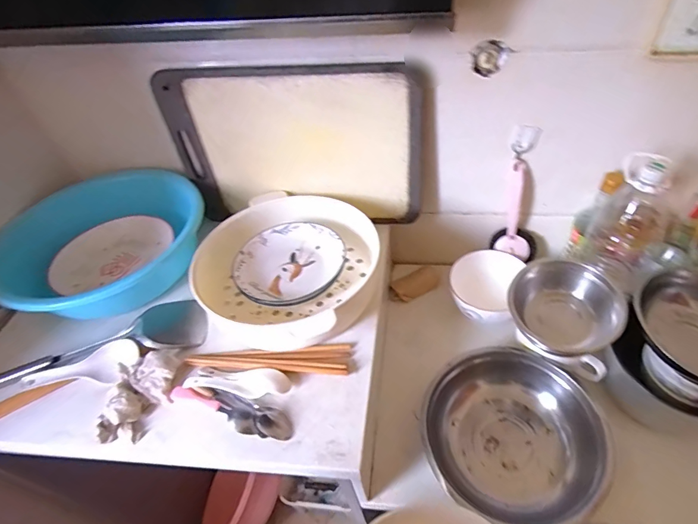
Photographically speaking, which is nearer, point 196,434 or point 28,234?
point 196,434

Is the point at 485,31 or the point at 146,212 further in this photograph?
the point at 146,212

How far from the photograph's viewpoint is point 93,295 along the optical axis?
0.597 m

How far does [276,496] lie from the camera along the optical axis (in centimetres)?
113.6

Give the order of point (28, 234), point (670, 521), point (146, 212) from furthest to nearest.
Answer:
point (146, 212) → point (28, 234) → point (670, 521)

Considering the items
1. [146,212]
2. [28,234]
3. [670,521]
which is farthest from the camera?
[146,212]

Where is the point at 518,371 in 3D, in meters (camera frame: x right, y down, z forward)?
(0.265, 0.170, 0.615)

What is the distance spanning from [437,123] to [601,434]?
0.520 metres

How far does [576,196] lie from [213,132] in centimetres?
64.9

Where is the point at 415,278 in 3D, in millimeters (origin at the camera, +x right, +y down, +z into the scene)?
(140, 34, 843)

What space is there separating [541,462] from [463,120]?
1.798ft

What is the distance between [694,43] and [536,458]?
2.030ft

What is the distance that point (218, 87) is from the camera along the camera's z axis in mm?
664

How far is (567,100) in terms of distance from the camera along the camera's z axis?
2.057ft

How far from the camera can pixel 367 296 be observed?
25.16 inches

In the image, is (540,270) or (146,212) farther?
(146,212)

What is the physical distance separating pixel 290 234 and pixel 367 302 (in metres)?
0.196

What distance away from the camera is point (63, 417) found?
1.892ft

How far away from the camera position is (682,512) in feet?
1.761

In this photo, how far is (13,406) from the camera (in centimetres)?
59.5

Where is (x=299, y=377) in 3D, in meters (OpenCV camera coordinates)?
(-0.068, 0.161, 0.574)

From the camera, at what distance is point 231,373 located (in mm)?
583

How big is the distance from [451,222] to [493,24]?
0.479m
